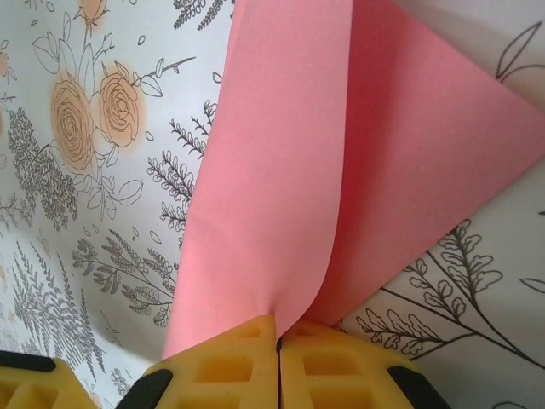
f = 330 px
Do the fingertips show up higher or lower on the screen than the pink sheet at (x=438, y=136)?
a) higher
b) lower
b
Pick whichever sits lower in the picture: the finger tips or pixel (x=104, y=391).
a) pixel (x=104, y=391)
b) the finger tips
a
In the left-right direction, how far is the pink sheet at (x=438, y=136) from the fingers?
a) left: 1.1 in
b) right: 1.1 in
b
